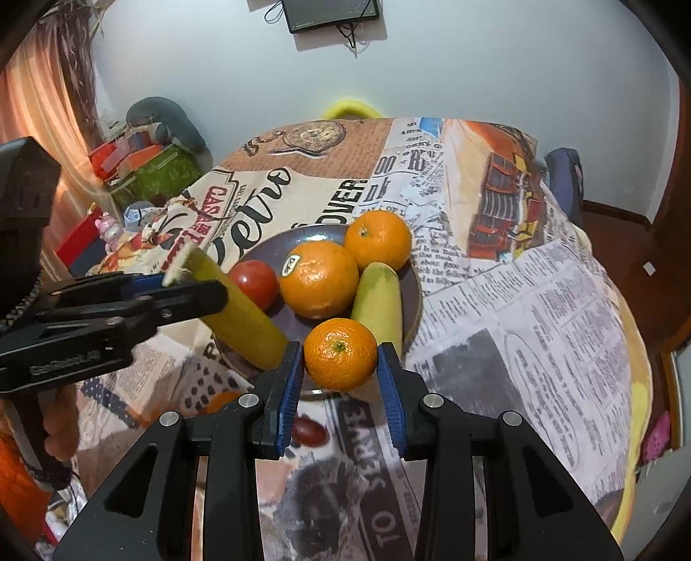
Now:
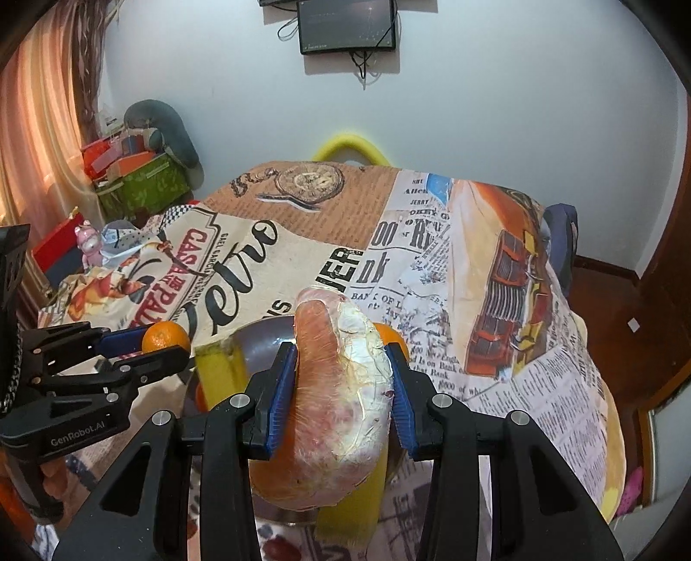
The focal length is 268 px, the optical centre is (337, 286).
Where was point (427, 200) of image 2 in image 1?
[421, 136]
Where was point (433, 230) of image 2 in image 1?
[427, 156]
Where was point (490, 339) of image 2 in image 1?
[488, 232]
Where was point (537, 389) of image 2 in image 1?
[540, 270]
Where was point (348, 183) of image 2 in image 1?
[349, 132]
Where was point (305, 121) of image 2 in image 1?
[304, 94]
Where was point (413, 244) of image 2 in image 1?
[410, 168]
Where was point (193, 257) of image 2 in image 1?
[216, 208]
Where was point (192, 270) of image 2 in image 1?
[216, 218]
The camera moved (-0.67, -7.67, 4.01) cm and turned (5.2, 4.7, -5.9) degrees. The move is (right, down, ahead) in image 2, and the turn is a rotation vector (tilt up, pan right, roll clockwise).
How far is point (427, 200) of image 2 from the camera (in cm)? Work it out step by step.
Same point in image 1: (421, 136)
Lens distortion: too large to triangulate
Estimated depth ≈ 41.3 cm
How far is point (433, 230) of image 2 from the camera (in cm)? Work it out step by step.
Same point in image 1: (427, 156)
Lens distortion: too large to triangulate
Estimated depth ≈ 36.7 cm
